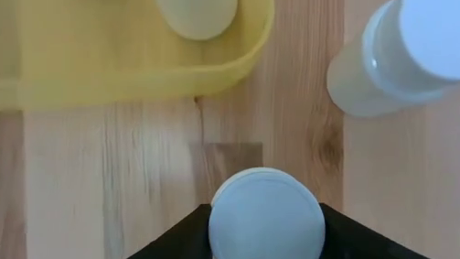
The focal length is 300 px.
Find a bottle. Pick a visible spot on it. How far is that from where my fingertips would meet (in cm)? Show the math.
Where the fingertips would meet: at (266, 218), depth ≈ 11.0 cm
Bottle: at (198, 17), depth ≈ 13.1 cm
Ahead = object depth - fingertip depth = 13.1 - 11.0 = 2.1 cm
Right of the fingertips ≈ -2.8 cm
Down from the fingertips ≈ -8.5 cm
Distance = √(ahead² + right² + down²) = √(2.1² + (-2.8)² + (-8.5)²) = 9.2 cm
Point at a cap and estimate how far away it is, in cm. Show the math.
Position in the image: (266, 223)
Edges: (208, 229), (324, 229)
Size in the image = 324 - 208 = 116 px
Physical size ≈ 3.4 cm
Depth = focal length · physical size / size in the image = 300 · 3.4 / 116 = 8.8 cm
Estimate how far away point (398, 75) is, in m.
0.101
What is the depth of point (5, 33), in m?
0.159
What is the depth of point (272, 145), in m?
0.160
